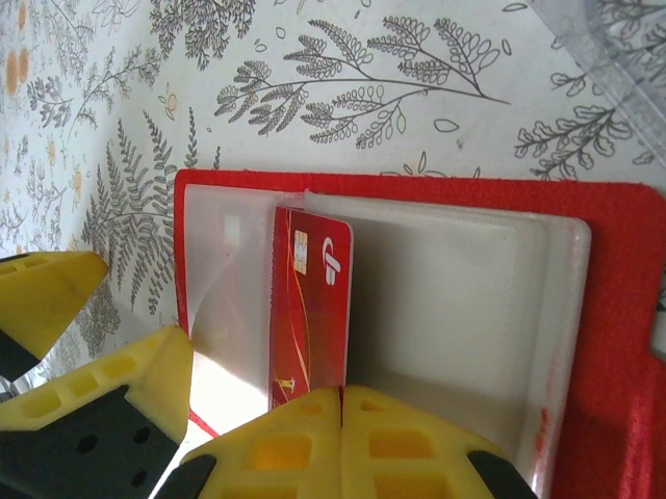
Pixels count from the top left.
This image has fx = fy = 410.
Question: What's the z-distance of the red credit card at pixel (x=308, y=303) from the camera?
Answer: 4.2 inches

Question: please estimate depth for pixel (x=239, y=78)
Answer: 5.8 inches

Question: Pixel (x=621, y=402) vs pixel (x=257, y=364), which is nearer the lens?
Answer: pixel (x=621, y=402)

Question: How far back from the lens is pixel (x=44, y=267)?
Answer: 8.1 inches

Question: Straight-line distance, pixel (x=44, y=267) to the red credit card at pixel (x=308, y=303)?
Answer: 6.9 inches

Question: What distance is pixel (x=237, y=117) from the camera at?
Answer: 5.9 inches

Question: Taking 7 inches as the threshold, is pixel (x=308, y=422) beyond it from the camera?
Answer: nope

